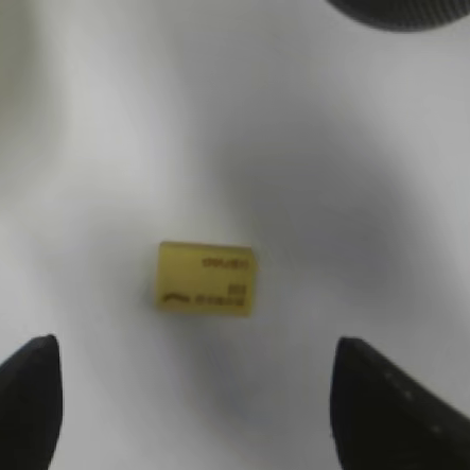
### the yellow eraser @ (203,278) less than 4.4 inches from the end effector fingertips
Yes.

